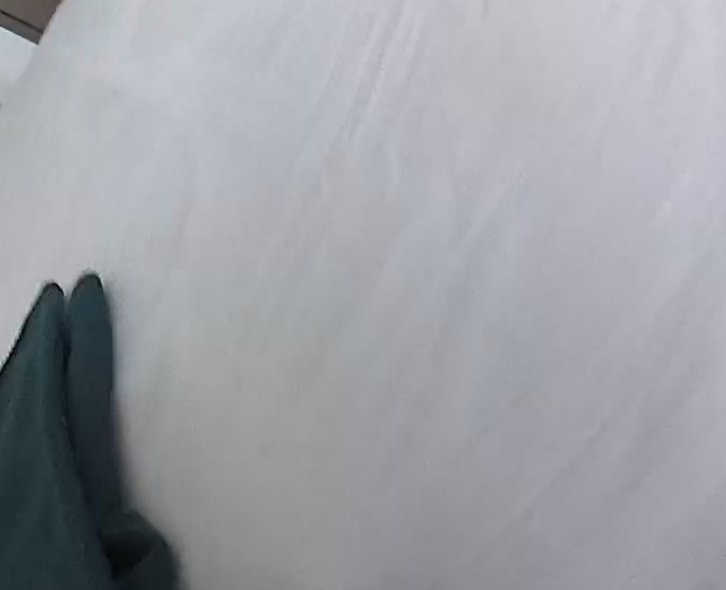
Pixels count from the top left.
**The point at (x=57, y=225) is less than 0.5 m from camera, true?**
Yes.

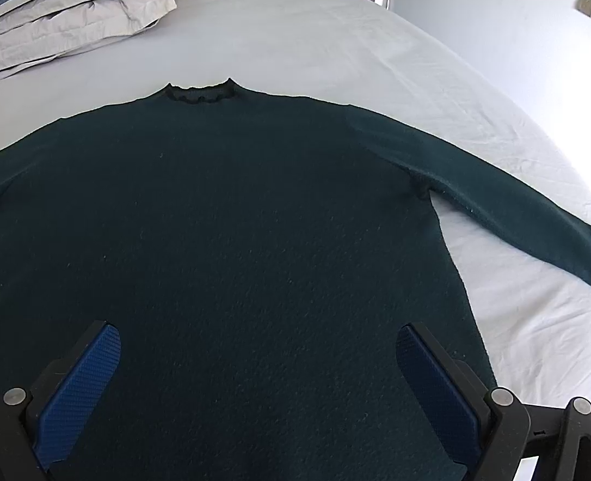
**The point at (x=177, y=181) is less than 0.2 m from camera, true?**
No.

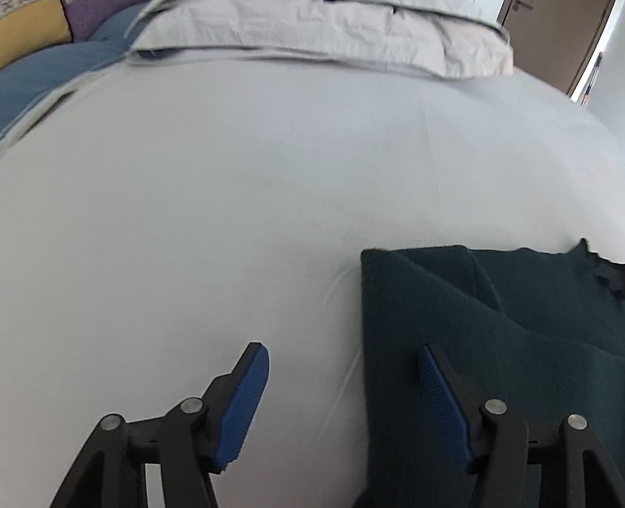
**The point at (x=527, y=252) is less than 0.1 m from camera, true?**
No.

